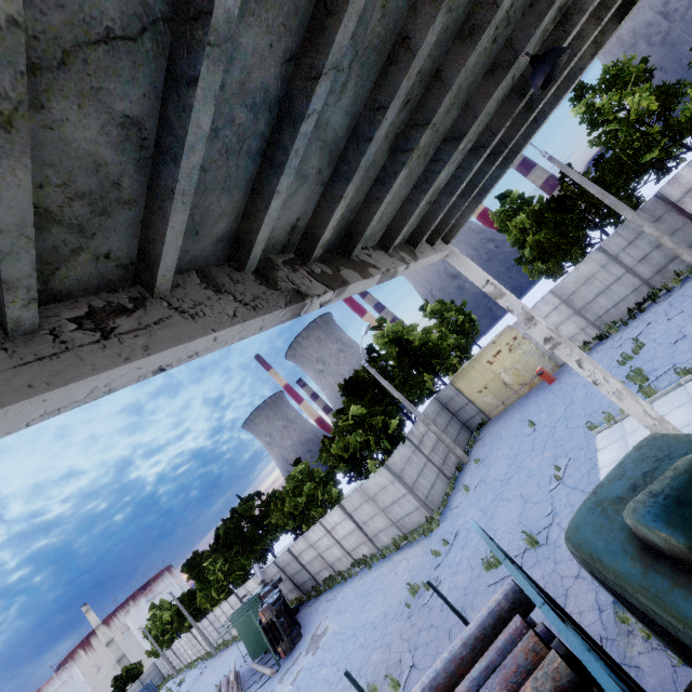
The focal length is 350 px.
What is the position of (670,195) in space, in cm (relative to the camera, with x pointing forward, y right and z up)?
(1602, 1504, 698)

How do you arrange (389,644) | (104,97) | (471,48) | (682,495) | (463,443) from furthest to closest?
1. (463,443)
2. (389,644)
3. (471,48)
4. (682,495)
5. (104,97)

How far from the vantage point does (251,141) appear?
3.02m

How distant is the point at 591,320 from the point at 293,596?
30.6 m

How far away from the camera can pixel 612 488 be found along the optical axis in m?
3.76

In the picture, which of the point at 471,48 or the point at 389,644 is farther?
the point at 389,644

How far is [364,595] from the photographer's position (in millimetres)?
18094

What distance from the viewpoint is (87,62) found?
178 cm

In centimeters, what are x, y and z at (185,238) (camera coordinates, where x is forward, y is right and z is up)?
(321, -149, 100)

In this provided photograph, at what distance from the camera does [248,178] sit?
10.9 feet

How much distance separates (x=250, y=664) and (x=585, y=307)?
1234 inches

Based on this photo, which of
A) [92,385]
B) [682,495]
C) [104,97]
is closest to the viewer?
[104,97]

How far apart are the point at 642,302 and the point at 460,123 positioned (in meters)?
18.5

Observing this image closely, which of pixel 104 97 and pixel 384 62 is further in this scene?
pixel 384 62

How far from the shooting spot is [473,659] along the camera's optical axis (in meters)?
3.78

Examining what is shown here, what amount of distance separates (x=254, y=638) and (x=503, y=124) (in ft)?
104

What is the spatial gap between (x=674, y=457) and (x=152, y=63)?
17.6 feet

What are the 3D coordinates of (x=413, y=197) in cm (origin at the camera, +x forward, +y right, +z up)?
(593, 116, 255)

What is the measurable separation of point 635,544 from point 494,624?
5.91ft

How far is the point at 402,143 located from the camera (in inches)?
179

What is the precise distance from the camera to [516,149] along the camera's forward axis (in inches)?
302

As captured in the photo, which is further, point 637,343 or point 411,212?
point 637,343

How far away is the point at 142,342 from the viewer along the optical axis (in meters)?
2.64
